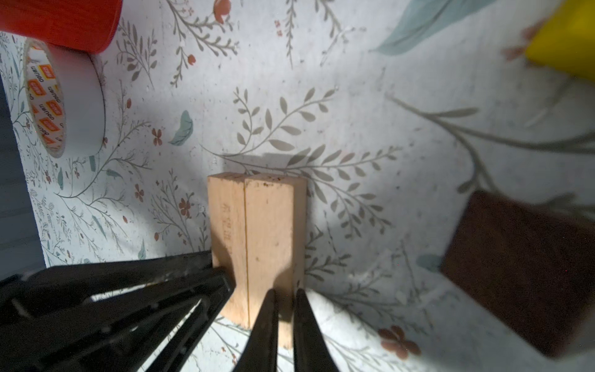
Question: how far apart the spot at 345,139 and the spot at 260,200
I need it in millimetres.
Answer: 42 mm

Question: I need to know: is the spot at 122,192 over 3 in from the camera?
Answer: yes

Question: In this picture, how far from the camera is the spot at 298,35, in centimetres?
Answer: 8.4 cm

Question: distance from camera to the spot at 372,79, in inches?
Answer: 2.9 in

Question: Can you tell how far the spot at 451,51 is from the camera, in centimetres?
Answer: 6.2 cm

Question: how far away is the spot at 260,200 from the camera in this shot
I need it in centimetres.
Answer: 8.9 cm

